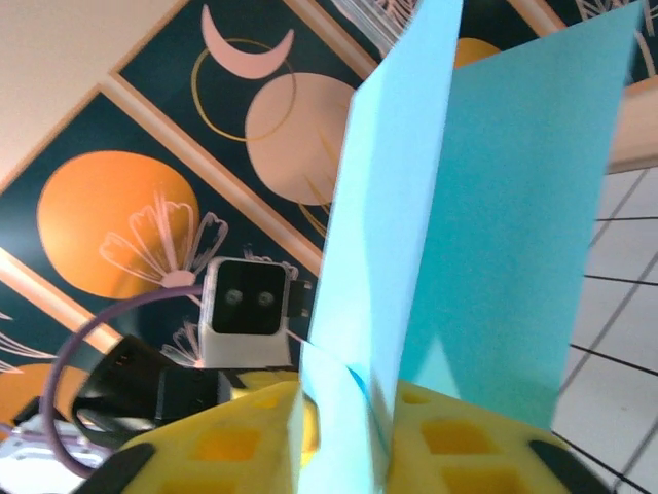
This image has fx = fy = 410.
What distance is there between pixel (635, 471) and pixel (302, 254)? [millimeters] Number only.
565

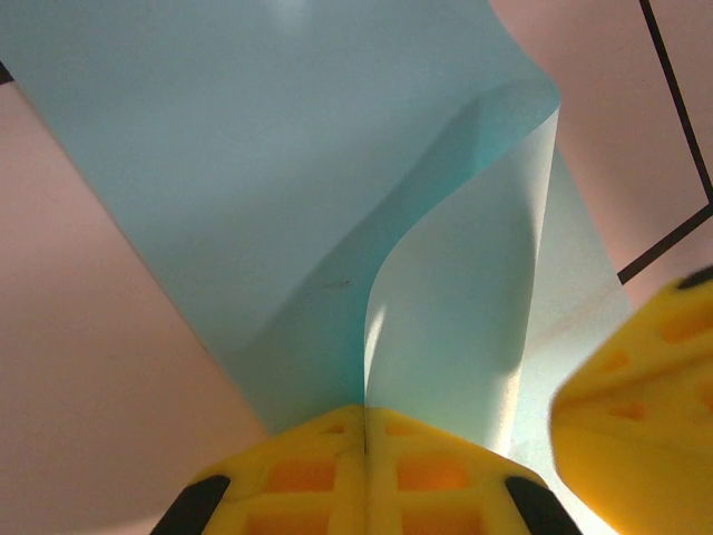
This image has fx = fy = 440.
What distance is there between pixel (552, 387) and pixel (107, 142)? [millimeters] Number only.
116

